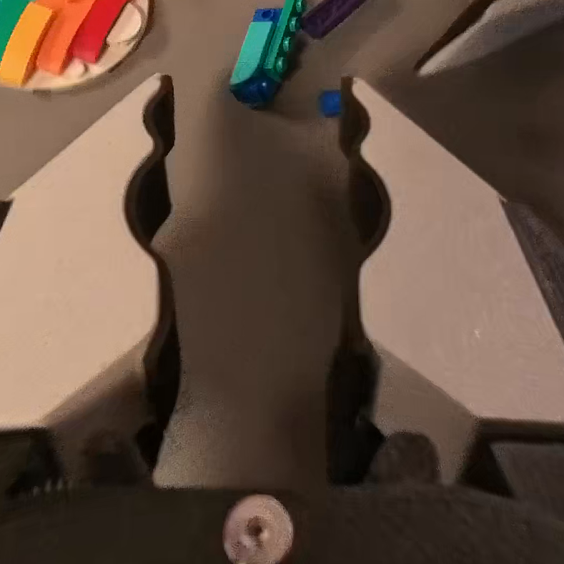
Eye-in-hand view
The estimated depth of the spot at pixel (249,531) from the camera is 2 inches.
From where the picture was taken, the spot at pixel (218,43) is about 7 inches away.
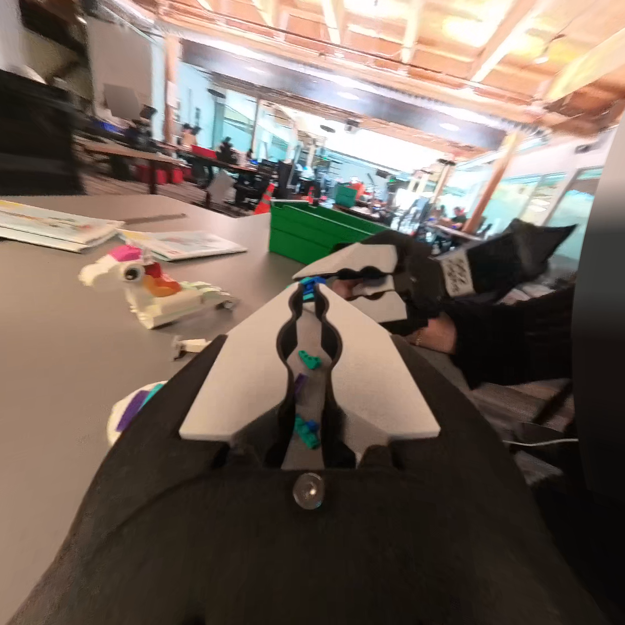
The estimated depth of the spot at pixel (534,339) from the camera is 13 inches.
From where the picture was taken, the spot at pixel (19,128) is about 55 inches away.
